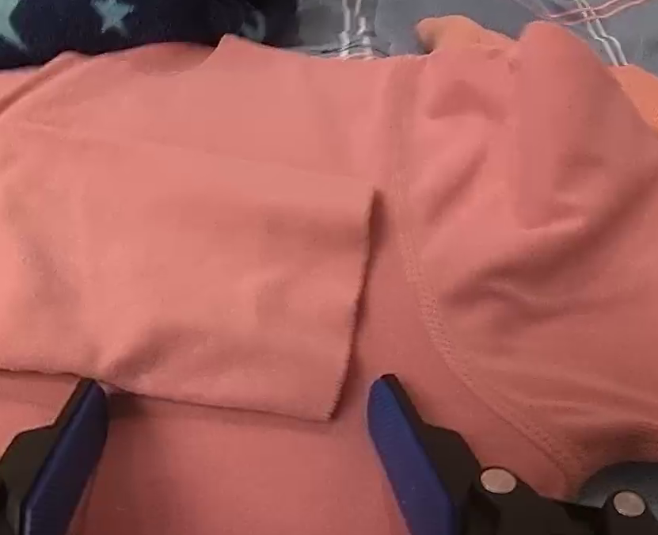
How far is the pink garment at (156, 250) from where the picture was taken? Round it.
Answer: approximately 13 cm
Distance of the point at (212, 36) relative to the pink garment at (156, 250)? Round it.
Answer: approximately 16 cm
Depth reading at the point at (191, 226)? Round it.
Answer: approximately 14 cm
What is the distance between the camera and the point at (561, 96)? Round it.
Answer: approximately 14 cm
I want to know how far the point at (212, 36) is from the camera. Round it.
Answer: approximately 23 cm
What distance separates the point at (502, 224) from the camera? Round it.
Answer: approximately 13 cm
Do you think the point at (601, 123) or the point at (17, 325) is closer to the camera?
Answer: the point at (17, 325)
